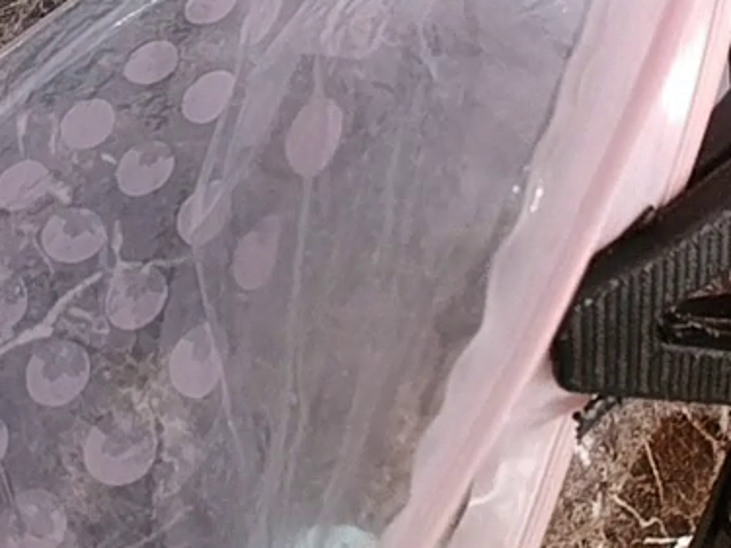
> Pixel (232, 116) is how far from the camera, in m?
Approximately 0.327 meters.
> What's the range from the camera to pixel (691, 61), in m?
About 0.078 meters.
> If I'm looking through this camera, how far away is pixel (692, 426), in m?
0.385 meters from the camera.
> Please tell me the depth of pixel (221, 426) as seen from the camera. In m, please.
0.257 meters, roughly.
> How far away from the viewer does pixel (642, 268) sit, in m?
Around 0.084 meters.
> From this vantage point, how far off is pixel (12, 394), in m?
0.242 meters.
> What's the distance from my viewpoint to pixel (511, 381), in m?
About 0.083 meters from the camera.
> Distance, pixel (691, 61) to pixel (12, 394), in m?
roughly 0.259 meters
